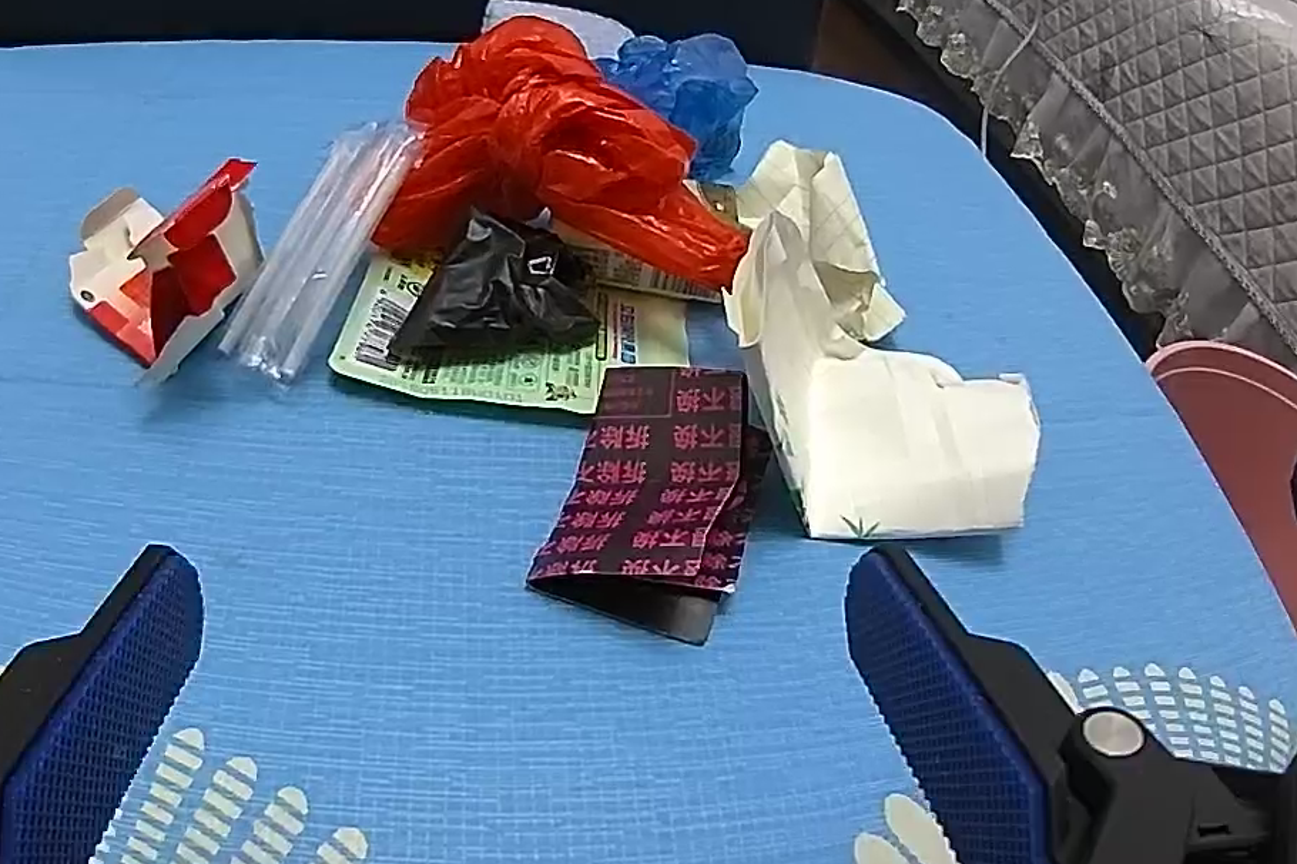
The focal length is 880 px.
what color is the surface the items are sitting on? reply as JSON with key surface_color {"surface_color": "blue"}
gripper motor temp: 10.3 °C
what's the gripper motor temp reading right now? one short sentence The gripper motor temp reads 10.3 °C.
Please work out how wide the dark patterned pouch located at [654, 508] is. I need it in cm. 5.5
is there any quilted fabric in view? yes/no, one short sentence Yes, there's grey quilted fabric at the upper right.
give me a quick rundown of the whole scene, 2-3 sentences A pile of mostly packaging and crumpled bags sits on a blue surface, including red, blue and black plastic, a green printed packet and a dark packet with pink characters. A torn red-and-white carton and a clear plastic strip are on the left, with crumpled off-white paper-like pieces on the right. Two dark gripper fingers with blue pads reach in from the bottom corners.
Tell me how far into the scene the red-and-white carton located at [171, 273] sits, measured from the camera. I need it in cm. 24.4
